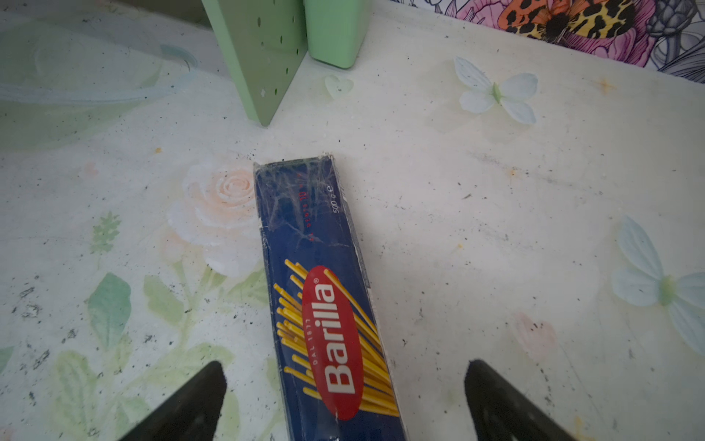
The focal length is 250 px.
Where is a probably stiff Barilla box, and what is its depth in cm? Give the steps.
Pixel: (305, 214)
Opposite edges: (270, 312), (369, 297)
Span in pixels = sqrt((369 - 270)**2 + (312 - 297)**2) = 100 px
Real span ~ 6.7 cm
Depth = focal length * real span / span in pixels = 250 * 6.7 / 100 = 16.8 cm
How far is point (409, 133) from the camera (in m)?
0.27
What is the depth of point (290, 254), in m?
0.17
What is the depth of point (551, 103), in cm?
29.2
